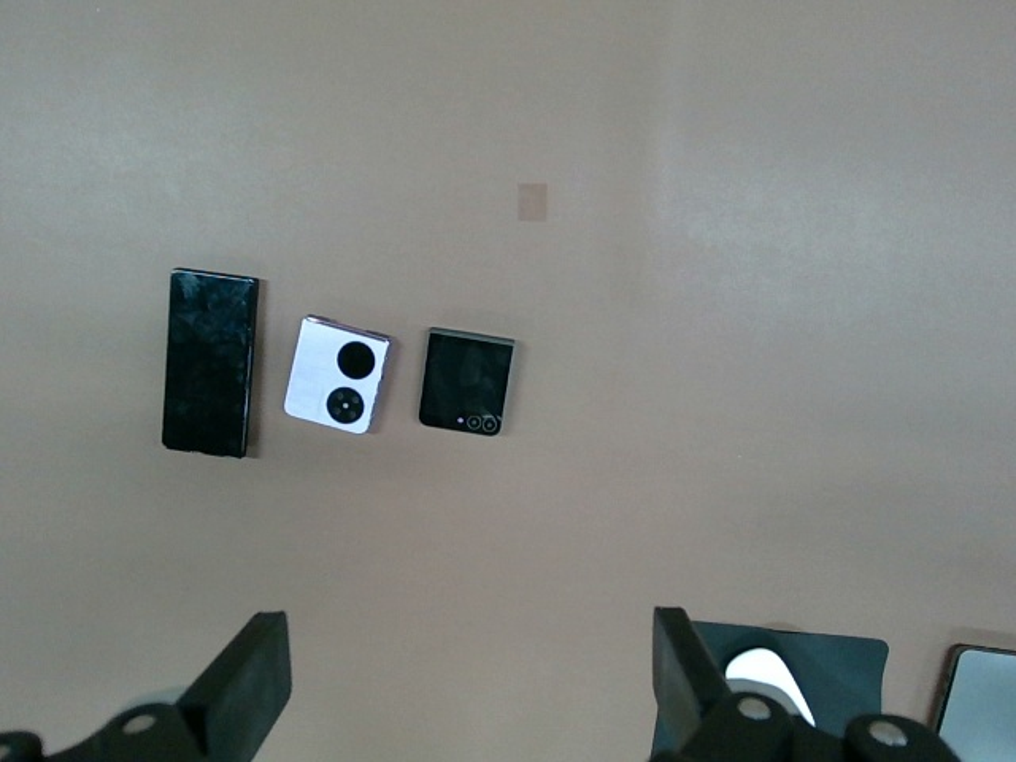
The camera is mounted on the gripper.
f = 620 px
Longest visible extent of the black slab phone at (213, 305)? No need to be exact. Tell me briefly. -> 153mm end to end.
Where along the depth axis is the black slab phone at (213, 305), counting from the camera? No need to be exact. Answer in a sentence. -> Its depth is about 510mm.
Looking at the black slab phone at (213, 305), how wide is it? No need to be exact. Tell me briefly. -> Roughly 72mm.
